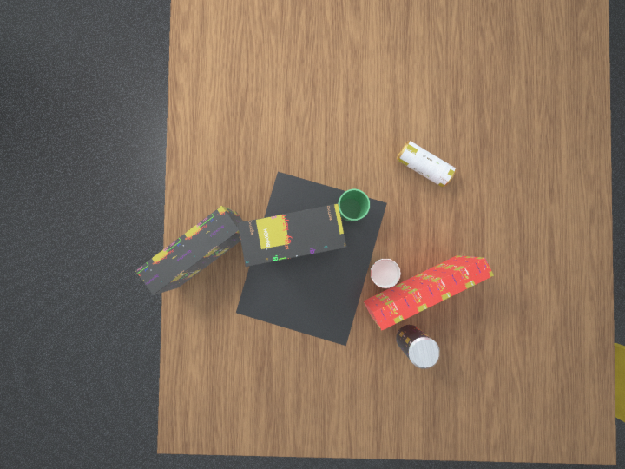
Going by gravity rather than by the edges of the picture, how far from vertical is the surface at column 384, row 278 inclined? 90 degrees
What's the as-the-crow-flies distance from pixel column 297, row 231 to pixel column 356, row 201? 29.4 centimetres
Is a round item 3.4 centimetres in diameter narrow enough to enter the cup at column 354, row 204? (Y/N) Y
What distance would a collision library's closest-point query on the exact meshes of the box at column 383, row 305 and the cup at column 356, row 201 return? 18.3 centimetres
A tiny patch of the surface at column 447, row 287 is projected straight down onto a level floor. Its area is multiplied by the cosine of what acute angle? 0 degrees
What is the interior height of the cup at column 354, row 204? 9.4 centimetres
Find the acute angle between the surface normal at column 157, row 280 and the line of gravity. 0 degrees
